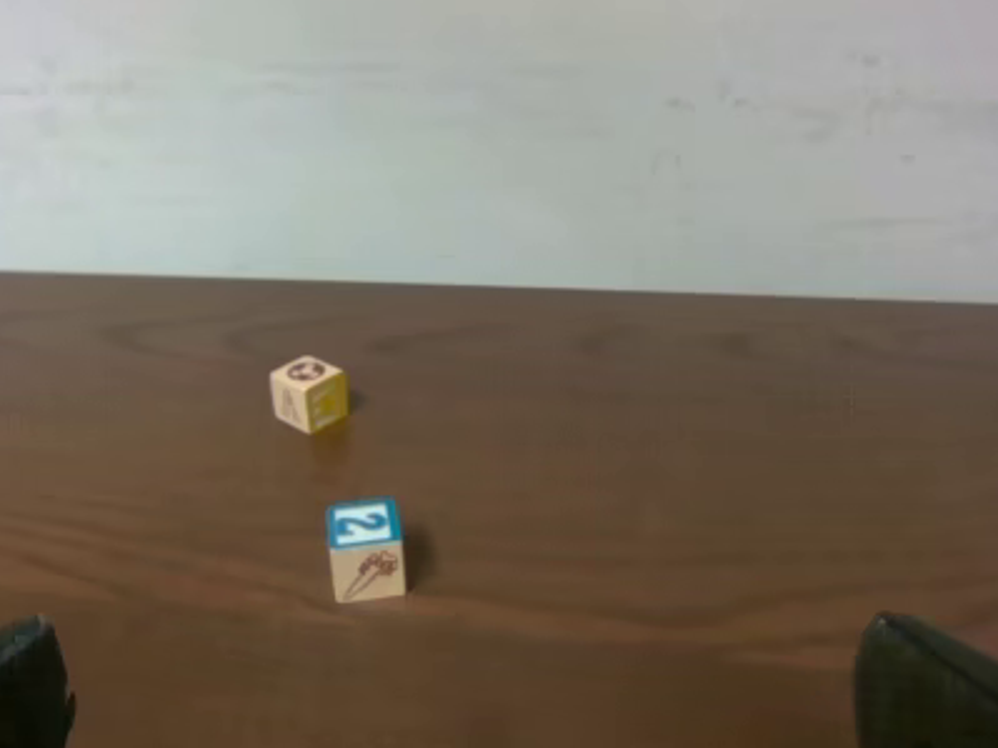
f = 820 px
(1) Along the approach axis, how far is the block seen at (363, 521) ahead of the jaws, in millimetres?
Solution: 212
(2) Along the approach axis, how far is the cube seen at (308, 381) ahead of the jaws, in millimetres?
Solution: 333
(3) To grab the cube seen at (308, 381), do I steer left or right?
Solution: left
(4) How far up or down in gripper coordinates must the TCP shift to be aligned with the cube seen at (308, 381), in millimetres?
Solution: down 113
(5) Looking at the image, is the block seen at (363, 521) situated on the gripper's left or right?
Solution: left
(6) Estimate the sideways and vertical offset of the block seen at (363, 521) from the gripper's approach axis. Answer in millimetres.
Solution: left 36, down 122
